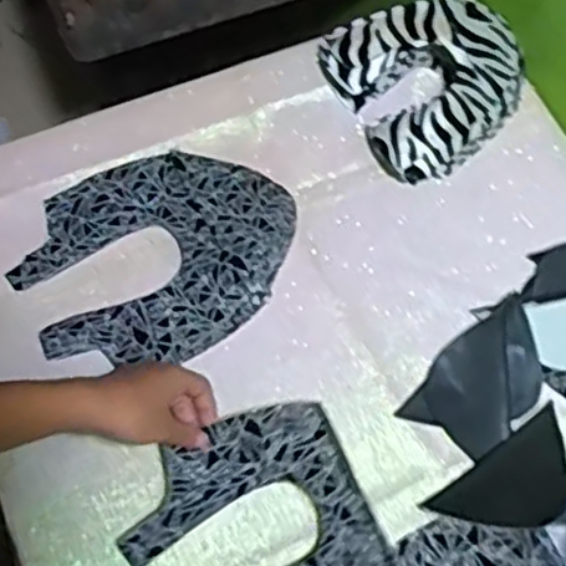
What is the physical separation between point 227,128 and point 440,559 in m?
0.42

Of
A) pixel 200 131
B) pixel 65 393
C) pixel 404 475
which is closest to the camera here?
pixel 65 393

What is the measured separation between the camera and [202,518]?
0.65m

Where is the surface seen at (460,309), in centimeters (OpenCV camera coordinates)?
(15.7, 2.1, 75.3)

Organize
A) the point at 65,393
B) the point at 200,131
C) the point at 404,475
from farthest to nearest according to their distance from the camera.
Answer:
1. the point at 200,131
2. the point at 404,475
3. the point at 65,393

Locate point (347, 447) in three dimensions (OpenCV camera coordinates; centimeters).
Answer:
(5.1, 13.1, 70.1)

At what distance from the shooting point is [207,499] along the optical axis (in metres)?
0.65

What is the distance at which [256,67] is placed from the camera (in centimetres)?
81.2

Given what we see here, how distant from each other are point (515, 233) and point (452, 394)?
0.17 m

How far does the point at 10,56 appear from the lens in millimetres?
1707

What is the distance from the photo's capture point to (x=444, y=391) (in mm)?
718

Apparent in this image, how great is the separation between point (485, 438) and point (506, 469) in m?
0.03

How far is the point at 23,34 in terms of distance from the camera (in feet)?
5.62

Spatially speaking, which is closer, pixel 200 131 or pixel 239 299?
pixel 239 299

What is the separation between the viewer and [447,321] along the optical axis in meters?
0.75

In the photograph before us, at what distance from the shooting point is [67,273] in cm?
73.2

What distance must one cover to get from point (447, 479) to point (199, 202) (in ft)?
1.01

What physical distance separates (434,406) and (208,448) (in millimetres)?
197

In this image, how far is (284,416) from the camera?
675mm

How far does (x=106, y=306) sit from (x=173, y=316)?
61 millimetres

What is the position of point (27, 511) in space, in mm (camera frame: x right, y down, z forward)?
(-204, 180, 670)

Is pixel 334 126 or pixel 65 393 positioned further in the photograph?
pixel 334 126

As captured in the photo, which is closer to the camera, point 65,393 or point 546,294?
point 65,393
